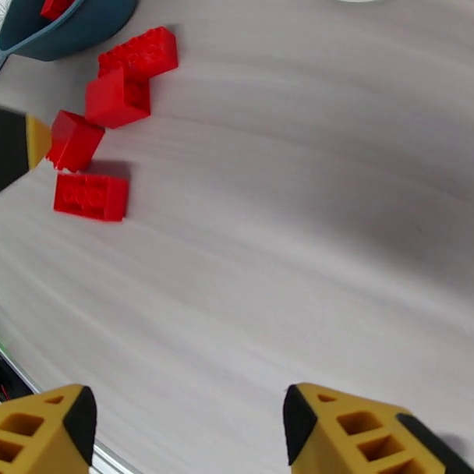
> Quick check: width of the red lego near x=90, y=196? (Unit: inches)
1.2
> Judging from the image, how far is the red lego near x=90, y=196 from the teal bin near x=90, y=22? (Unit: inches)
5.8
